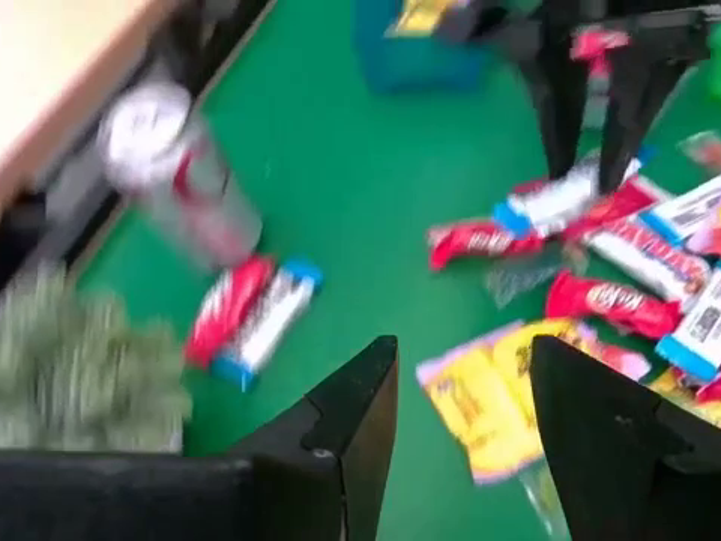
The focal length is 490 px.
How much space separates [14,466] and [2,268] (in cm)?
47.3

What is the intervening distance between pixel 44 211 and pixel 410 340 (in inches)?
13.84

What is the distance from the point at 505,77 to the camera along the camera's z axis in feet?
1.491

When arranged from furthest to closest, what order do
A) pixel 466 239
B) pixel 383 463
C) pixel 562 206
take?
pixel 466 239 > pixel 562 206 > pixel 383 463

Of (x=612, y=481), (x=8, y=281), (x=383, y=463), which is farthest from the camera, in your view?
(x=8, y=281)

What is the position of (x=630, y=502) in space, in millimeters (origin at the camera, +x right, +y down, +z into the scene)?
(35, 31, 60)

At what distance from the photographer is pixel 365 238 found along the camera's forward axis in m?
0.381

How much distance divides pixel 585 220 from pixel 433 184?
0.404ft

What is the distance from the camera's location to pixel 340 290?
1.181 ft

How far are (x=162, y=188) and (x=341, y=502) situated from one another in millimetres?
279

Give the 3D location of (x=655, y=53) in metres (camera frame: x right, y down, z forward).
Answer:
(0.126, -0.093, 0.197)

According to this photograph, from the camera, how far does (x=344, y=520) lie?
63 mm

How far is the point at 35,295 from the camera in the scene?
9.84 inches

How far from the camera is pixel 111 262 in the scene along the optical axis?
1.353 feet

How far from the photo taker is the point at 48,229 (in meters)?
0.436

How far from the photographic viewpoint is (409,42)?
0.418 meters

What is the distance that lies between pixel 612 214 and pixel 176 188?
295mm

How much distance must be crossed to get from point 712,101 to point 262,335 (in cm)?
42.2

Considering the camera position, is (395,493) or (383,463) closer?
(383,463)

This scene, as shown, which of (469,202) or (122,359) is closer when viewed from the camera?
(122,359)

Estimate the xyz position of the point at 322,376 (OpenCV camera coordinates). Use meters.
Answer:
(-0.025, 0.071, 0.327)

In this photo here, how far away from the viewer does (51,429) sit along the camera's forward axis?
216 millimetres

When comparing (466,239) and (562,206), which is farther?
(466,239)
